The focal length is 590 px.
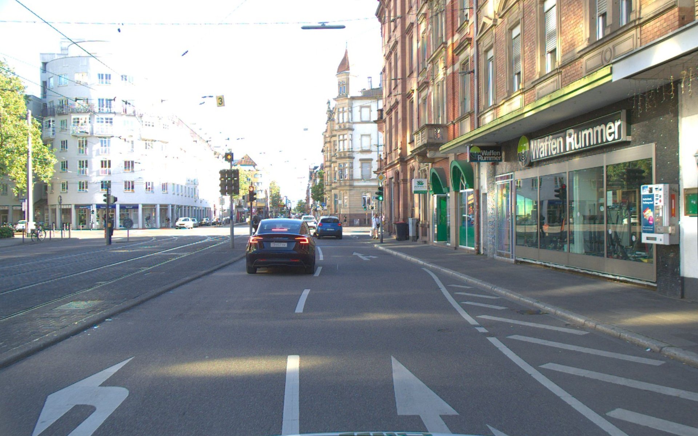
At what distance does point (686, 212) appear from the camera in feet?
33.6

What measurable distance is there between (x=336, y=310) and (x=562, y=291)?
490 cm

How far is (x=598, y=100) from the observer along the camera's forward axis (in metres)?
12.1

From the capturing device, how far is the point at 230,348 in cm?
691

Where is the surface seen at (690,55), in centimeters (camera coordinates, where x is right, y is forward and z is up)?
(493, 863, 224)

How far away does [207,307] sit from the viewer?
395 inches

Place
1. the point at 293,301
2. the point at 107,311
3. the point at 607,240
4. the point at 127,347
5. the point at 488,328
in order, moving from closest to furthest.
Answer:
the point at 127,347
the point at 488,328
the point at 107,311
the point at 293,301
the point at 607,240

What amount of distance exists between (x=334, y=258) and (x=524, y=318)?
1287 centimetres

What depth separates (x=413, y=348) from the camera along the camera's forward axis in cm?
693

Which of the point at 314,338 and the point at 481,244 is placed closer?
the point at 314,338

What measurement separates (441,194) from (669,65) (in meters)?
19.4

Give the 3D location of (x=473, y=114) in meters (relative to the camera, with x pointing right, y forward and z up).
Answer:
(4.64, 22.90, 3.73)

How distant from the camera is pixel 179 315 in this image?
9177mm

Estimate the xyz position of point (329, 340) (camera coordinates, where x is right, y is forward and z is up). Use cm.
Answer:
(-31, 734, -150)

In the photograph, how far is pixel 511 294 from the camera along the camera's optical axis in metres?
11.7

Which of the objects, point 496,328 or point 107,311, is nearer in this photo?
point 496,328

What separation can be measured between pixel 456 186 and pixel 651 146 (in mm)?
13732

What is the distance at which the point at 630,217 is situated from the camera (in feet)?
44.1

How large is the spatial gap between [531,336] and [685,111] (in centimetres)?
544

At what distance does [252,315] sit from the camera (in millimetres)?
9203

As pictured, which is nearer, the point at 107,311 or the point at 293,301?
the point at 107,311

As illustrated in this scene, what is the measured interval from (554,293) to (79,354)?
28.3 ft

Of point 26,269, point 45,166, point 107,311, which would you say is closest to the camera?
point 107,311
